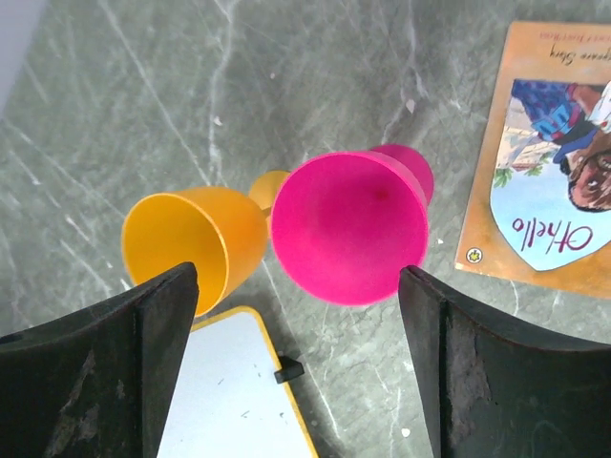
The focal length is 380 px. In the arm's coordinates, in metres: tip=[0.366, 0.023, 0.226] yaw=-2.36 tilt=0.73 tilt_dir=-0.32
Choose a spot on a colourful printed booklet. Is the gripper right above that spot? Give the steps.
Colourful printed booklet: at (537, 226)
Where the gripper would land: (374, 210)
Gap right in the picture ≈ 0.117 m
Gap up in the picture ≈ -0.021 m
Picture right, in the arm's axes = (cos(yaw), sin(yaw)) = (cos(-2.36), sin(-2.36)) = (-0.710, -0.704)
Picture up, in the arm's axes = (-sin(yaw), cos(yaw)) = (0.704, -0.710)
Move = gap right × picture right + gap up × picture up = 0.117 × (-0.710, -0.704) + (-0.021) × (0.704, -0.710) = (-0.098, -0.067) m
Goal = tip + move = (0.366, 0.023) + (-0.098, -0.067) = (0.268, -0.044) m
Length of the move = √((-0.098)² + (-0.067)²) = 0.119 m
Lined up (within 0.02 m)? 0.119 ≥ 0.02, so no
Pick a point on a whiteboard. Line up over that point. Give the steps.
Whiteboard: at (230, 409)
Where the gripper would land: (374, 210)
Gap right in the picture ≈ -0.150 m
Gap up in the picture ≈ -0.235 m
Picture right, in the arm's axes = (cos(yaw), sin(yaw)) = (cos(-2.36), sin(-2.36)) = (-0.710, -0.704)
Picture up, in the arm's axes = (-sin(yaw), cos(yaw)) = (0.704, -0.710)
Move = gap right × picture right + gap up × picture up = -0.150 × (-0.710, -0.704) + (-0.235) × (0.704, -0.710) = (-0.059, 0.272) m
Goal = tip + move = (0.366, 0.023) + (-0.059, 0.272) = (0.307, 0.295) m
Length of the move = √((-0.059)² + 0.272²) = 0.278 m
Already lined up (within 0.02 m)? 0.278 ≥ 0.02, so no
